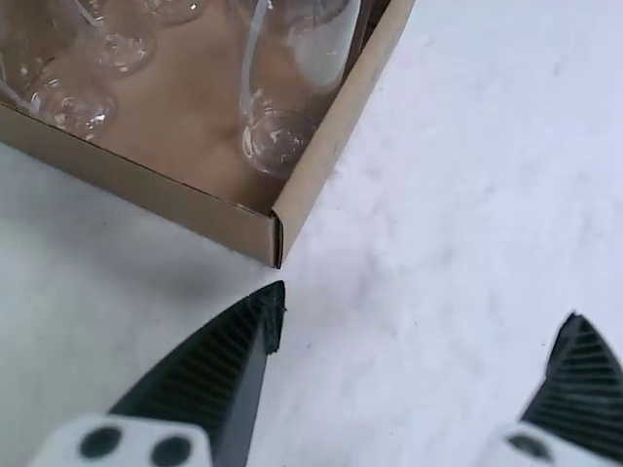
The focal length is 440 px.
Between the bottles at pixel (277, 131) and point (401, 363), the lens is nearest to point (401, 363).
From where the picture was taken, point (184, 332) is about 17.8 centimetres away.
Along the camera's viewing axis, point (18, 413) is 16.1 centimetres out.
